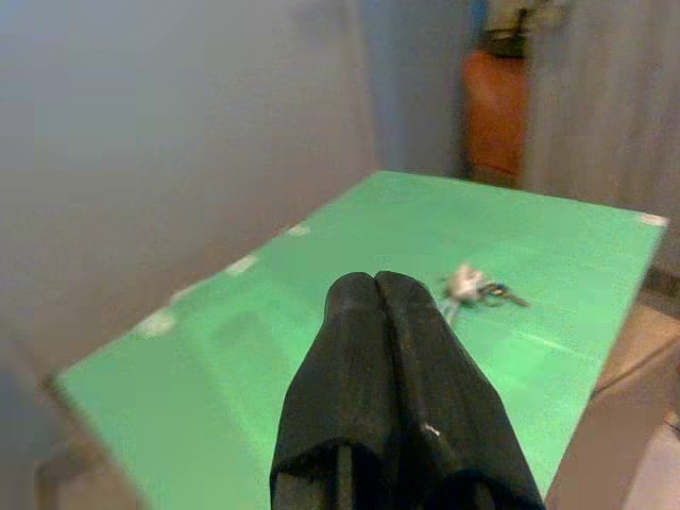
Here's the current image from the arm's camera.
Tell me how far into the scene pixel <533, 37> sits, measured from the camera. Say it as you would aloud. nine hundred four millimetres
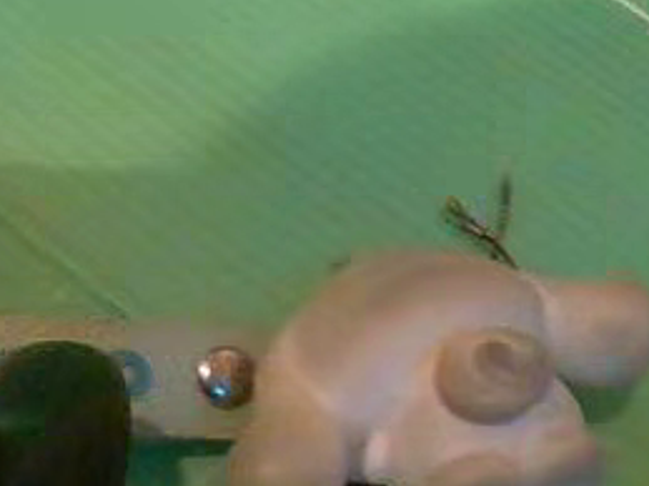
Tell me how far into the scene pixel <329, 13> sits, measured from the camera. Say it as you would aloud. one hundred fifty-two millimetres
